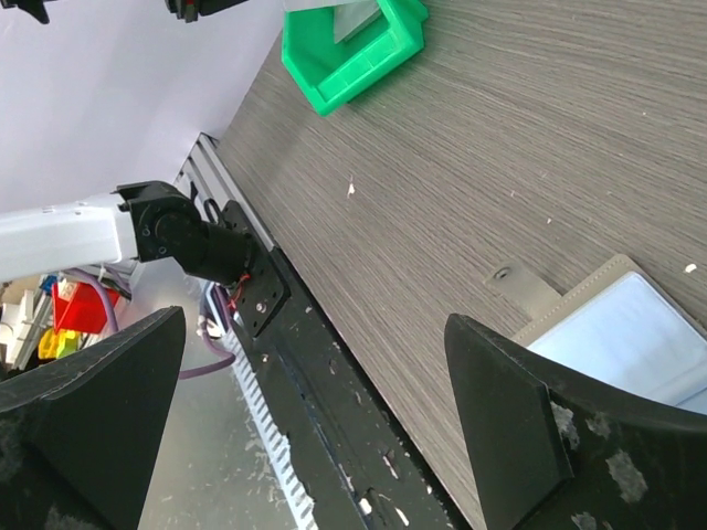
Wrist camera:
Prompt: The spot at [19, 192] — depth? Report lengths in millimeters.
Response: Looks like 675 millimeters.

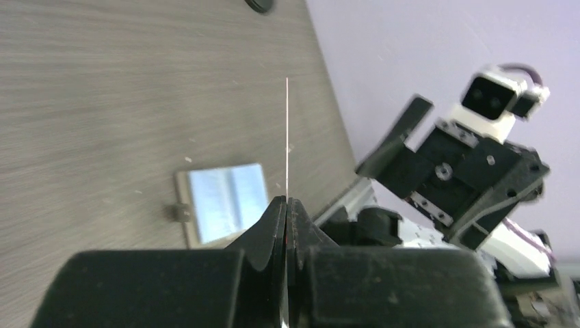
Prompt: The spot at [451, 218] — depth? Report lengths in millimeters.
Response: Looks like 285 millimeters.

